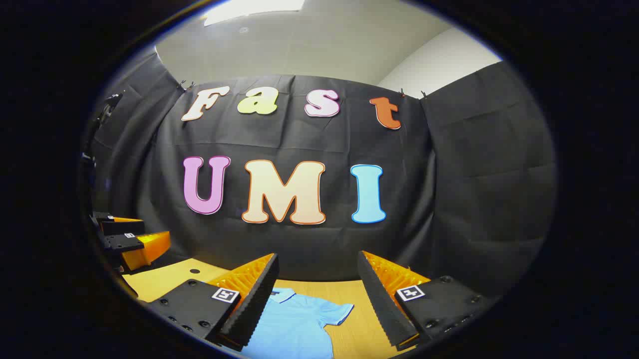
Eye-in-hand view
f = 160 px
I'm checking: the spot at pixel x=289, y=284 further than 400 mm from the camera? yep
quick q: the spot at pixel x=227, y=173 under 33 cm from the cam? nope
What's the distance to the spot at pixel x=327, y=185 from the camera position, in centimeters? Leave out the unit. 71.6
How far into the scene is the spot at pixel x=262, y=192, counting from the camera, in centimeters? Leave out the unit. 64.8
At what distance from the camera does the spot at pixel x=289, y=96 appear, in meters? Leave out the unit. 0.783
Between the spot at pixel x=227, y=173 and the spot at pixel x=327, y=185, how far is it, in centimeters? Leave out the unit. 46.3
